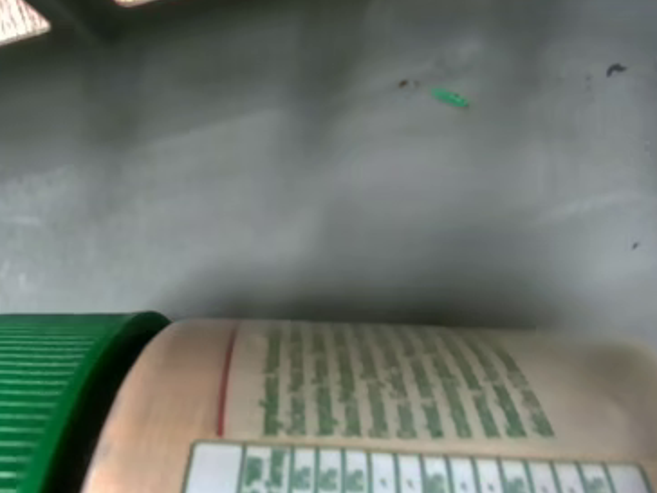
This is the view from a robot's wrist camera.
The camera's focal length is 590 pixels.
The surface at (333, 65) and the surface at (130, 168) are 0.053 m apart.
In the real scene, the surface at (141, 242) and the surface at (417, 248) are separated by 0.065 m, point to point.
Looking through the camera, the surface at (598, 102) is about 0.134 m away.
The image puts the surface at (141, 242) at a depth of 0.138 m.
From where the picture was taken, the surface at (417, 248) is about 0.136 m away.
